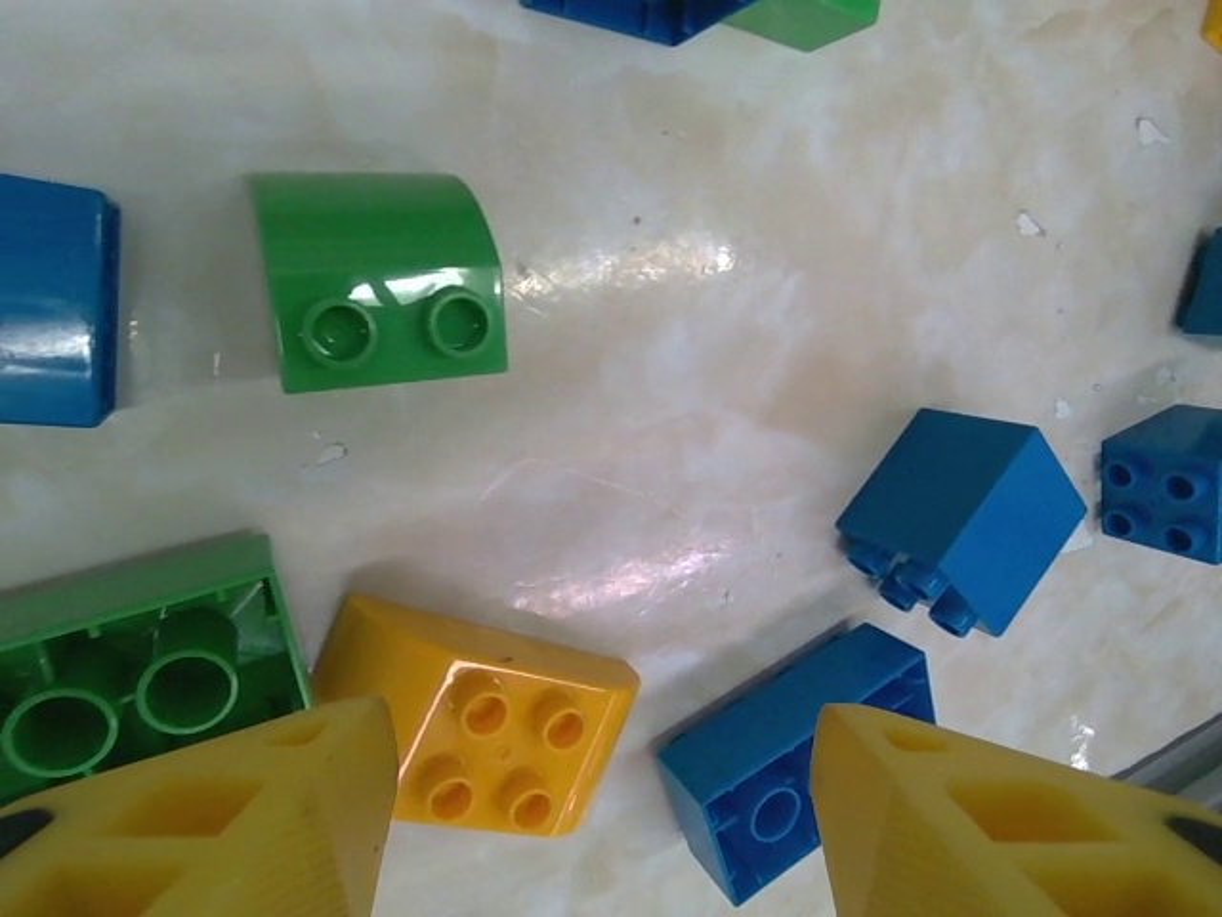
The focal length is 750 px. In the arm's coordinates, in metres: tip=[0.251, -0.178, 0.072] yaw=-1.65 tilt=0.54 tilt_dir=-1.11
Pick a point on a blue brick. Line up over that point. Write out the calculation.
Blue brick: pixel (793, 774)
Spot straight below the gripper: (463, 589)
Gap right in the picture ≈ 0.067 m
Gap up in the picture ≈ -0.047 m
Picture right, in the arm's axes = (cos(yaw), sin(yaw)) = (cos(-1.65), sin(-1.65)) = (-0.079, -0.997)
Picture up, in the arm's axes = (-sin(yaw), cos(yaw)) = (0.997, -0.079)
Move = gap right × picture right + gap up × picture up = 0.067 × (-0.079, -0.997) + (-0.047) × (0.997, -0.079) = (-0.052, -0.063) m
Goal = tip + move = (0.251, -0.178) + (-0.052, -0.063) = (0.199, -0.241) m
Length of the move = √((-0.052)² + (-0.063)²) = 0.082 m
Lined up already (within 0.02 m)? 0.082 ≥ 0.02, so no
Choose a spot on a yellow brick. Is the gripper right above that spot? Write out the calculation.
Yellow brick: pixel (480, 734)
Spot straight below the gripper: (463, 589)
Gap right in the picture ≈ -0.005 m (measured parallel to the ground, though from here the point appears right of the landing spot)
Gap up in the picture ≈ -0.017 m
Picture right, in the arm's axes = (cos(yaw), sin(yaw)) = (cos(-1.65), sin(-1.65)) = (-0.079, -0.997)
Picture up, in the arm's axes = (-sin(yaw), cos(yaw)) = (0.997, -0.079)
Move = gap right × picture right + gap up × picture up = -0.005 × (-0.079, -0.997) + (-0.017) × (0.997, -0.079) = (-0.017, 0.006) m
Goal = tip + move = (0.251, -0.178) + (-0.017, 0.006) = (0.234, -0.172) m
Length of the move = √((-0.017)² + 0.006²) = 0.018 m
Lined up (within 0.02 m)? 0.018 < 0.02, so yes
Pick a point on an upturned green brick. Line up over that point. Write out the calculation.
Upturned green brick: pixel (134, 660)
Spot straight below the gripper: (463, 589)
Gap right in the picture ≈ -0.055 m
Gap up in the picture ≈ 0.001 m
Picture right, in the arm's axes = (cos(yaw), sin(yaw)) = (cos(-1.65), sin(-1.65)) = (-0.079, -0.997)
Picture up, in the arm's axes = (-sin(yaw), cos(yaw)) = (0.997, -0.079)
Move = gap right × picture right + gap up × picture up = -0.055 × (-0.079, -0.997) + 0.001 × (0.997, -0.079) = (0.005, 0.055) m
Goal = tip + move = (0.251, -0.178) + (0.005, 0.055) = (0.256, -0.123) m
Length of the move = √(0.005² + 0.055²) = 0.055 m
Lined up already (within 0.02 m)? 0.055 ≥ 0.02, so no
